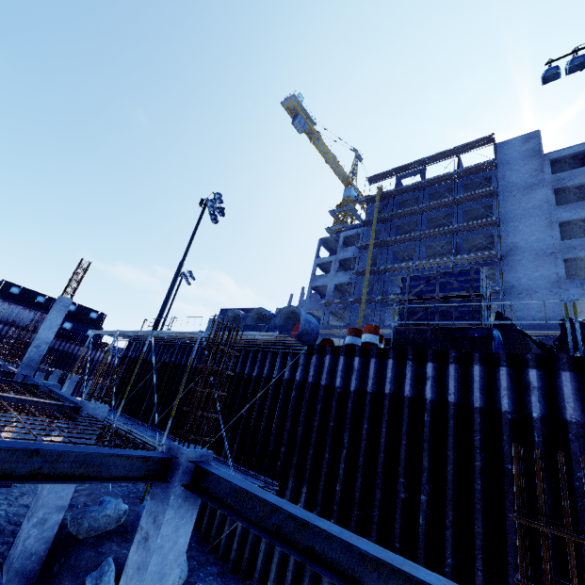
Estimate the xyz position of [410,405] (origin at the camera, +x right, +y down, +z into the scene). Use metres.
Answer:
(2.88, 2.76, 7.42)

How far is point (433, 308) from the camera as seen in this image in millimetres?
8955

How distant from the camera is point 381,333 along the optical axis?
1342 inches

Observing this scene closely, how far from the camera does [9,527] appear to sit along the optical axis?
337 inches

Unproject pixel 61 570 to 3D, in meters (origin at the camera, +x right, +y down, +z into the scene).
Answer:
(-5.61, 6.75, 7.38)

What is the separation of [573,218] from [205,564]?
123ft

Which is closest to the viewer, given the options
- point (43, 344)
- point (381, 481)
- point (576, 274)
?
point (381, 481)

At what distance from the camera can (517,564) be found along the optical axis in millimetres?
5282

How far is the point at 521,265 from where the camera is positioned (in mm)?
28932

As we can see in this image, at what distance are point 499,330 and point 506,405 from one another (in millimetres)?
5258

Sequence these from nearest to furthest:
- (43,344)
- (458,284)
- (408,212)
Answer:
(458,284) < (43,344) < (408,212)

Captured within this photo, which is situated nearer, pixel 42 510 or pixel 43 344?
pixel 42 510

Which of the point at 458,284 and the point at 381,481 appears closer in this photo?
the point at 381,481

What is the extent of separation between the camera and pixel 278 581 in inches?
300

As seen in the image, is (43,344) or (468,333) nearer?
(468,333)

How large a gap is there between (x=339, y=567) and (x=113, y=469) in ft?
11.1

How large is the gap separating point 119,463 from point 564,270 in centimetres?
3486

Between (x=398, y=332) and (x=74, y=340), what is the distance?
43.5 metres

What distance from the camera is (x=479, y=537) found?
5.70m

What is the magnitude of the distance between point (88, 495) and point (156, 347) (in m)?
7.27

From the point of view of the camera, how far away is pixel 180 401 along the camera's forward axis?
43.6ft

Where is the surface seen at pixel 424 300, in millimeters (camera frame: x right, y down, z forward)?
(4093, 231, 9373)

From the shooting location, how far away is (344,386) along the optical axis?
877cm
